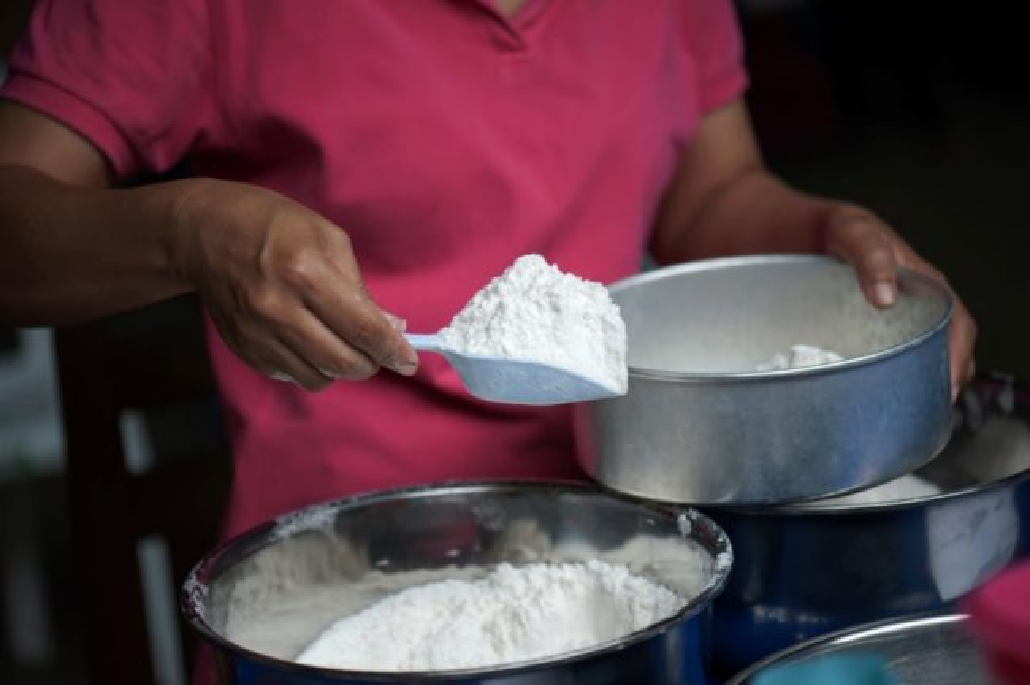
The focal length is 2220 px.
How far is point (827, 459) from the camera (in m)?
1.297
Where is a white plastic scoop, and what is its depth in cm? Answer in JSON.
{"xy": [514, 376], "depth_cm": 126.7}
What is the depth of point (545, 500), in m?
1.387
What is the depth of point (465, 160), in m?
1.505
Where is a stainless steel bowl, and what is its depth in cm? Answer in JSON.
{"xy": [770, 411], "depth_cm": 128.0}
